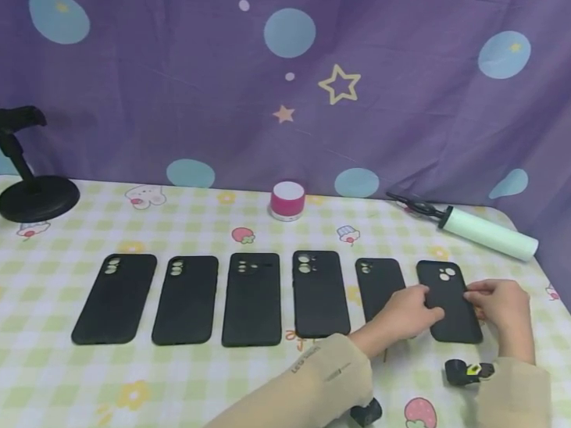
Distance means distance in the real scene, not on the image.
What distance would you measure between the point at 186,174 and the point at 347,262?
34.1 cm

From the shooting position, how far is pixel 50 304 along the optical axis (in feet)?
1.717

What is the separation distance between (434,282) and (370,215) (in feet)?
0.602

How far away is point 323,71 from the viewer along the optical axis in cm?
56.4

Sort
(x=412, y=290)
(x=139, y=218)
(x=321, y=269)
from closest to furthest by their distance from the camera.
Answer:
(x=412, y=290) < (x=321, y=269) < (x=139, y=218)

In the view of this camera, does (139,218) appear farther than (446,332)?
Yes

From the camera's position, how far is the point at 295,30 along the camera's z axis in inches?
19.79

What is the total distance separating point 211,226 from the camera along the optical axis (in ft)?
2.122

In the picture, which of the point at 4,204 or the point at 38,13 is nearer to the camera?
the point at 38,13

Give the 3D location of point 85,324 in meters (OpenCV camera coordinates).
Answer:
(-0.248, 0.153, 0.498)

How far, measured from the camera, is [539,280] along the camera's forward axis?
1.986 feet

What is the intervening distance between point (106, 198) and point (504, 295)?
65.7cm

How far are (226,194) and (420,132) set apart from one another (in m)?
0.375

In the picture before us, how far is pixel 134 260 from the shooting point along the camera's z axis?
57.9 centimetres

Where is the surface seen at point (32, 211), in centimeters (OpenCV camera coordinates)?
(-41.0, -0.6, 64.9)

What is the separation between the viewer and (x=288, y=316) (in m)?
0.526

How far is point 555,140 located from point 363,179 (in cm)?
34.1

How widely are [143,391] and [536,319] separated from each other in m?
0.564

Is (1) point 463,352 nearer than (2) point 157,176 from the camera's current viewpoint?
Yes

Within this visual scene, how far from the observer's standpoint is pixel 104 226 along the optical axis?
63.4cm

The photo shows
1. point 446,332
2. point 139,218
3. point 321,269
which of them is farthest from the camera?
point 139,218

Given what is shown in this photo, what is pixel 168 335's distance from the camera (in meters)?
0.499

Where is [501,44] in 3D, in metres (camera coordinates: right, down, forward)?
(0.317, -0.276, 0.509)
